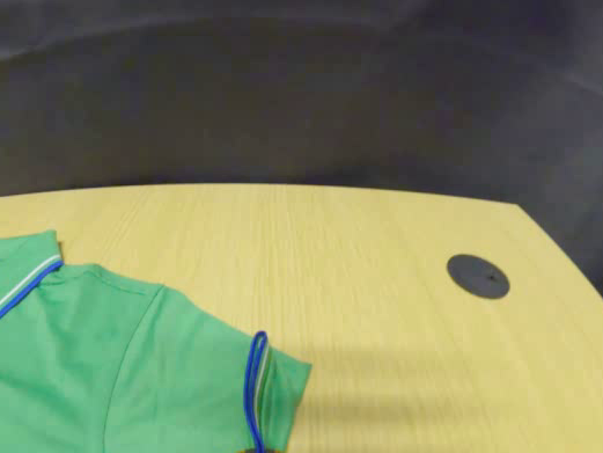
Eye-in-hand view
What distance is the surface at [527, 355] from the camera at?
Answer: Relative to the camera, the surface at [527, 355] sits at a depth of 19.7 cm.
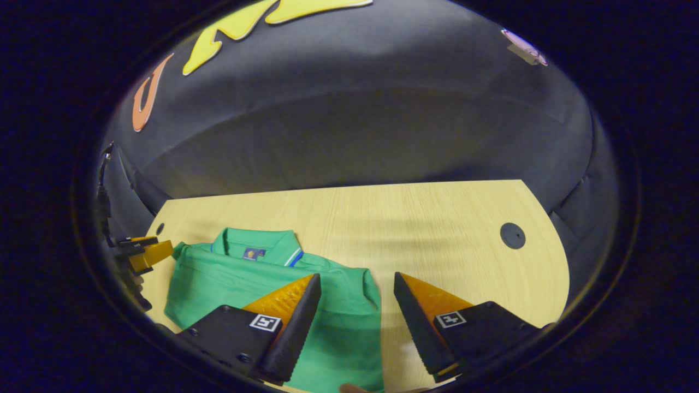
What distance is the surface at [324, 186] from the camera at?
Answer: Relative to the camera, the surface at [324, 186] sits at a depth of 33.4 cm.
